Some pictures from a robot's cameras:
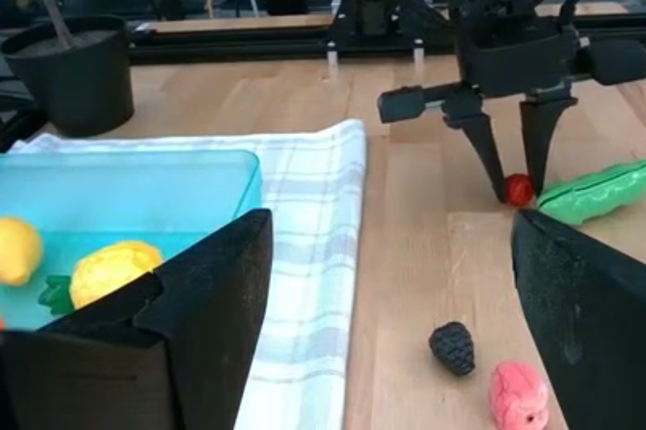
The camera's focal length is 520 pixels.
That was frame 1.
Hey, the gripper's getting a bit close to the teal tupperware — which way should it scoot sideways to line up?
left
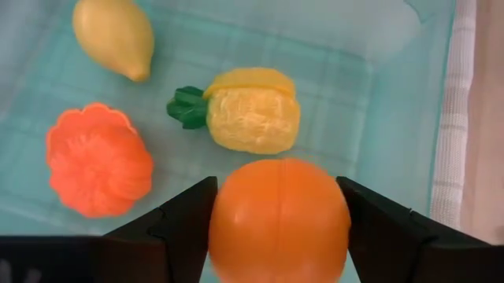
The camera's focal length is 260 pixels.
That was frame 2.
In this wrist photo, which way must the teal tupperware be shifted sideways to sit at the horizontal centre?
left
